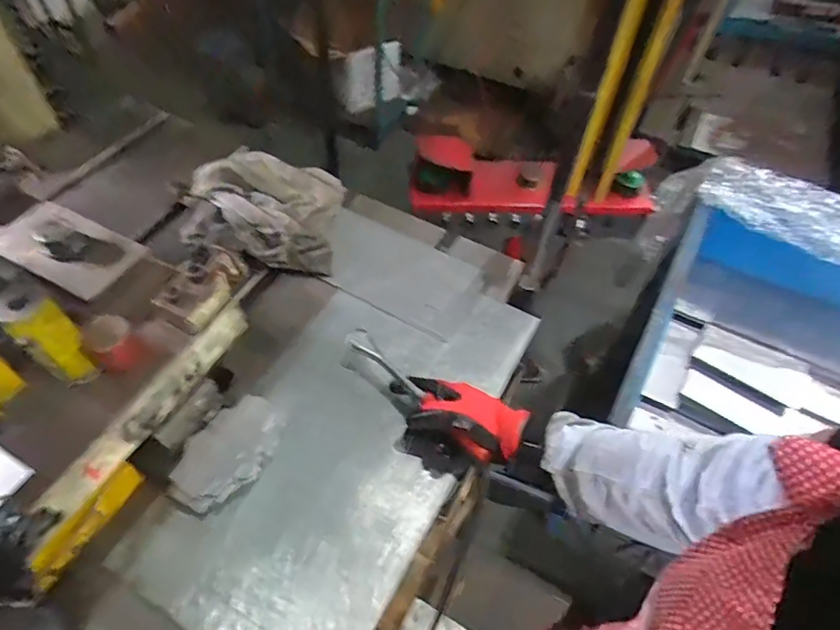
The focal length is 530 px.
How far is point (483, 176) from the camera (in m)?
1.151
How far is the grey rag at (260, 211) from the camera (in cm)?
76.1
